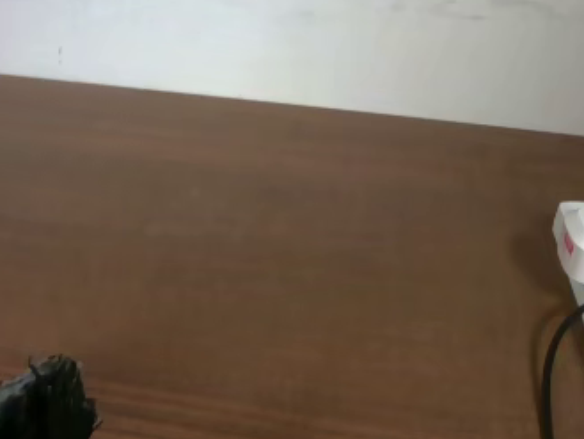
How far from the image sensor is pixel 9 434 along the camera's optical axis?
0.08 m

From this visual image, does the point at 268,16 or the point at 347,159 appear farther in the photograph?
the point at 268,16

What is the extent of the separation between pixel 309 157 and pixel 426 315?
214 mm

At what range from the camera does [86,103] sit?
0.61 metres

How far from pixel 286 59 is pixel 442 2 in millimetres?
169

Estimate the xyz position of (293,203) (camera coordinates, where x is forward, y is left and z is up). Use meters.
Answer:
(0.459, -0.003, 0.013)

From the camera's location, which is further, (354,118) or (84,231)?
(354,118)

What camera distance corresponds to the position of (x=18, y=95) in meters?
0.62

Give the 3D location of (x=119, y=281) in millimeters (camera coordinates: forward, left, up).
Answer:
(381, 106, -38)

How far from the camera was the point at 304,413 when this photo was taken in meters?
0.30

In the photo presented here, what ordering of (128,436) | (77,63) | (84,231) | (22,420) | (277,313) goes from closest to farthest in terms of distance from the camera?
(22,420)
(128,436)
(277,313)
(84,231)
(77,63)

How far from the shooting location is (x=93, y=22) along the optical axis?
0.61 m

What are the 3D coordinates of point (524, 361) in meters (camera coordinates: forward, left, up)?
(0.323, -0.134, -0.082)

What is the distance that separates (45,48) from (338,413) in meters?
0.53

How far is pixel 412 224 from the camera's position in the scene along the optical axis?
17.20 inches

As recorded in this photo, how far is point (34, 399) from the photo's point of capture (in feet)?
0.29

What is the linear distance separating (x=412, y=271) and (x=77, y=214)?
24.7 centimetres

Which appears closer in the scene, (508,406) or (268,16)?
(508,406)

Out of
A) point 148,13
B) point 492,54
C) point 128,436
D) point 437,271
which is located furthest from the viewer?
point 148,13

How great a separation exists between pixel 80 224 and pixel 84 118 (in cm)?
18.7

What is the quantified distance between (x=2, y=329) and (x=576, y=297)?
339mm

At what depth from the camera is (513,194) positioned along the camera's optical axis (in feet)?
1.56

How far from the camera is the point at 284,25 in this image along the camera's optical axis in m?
0.58
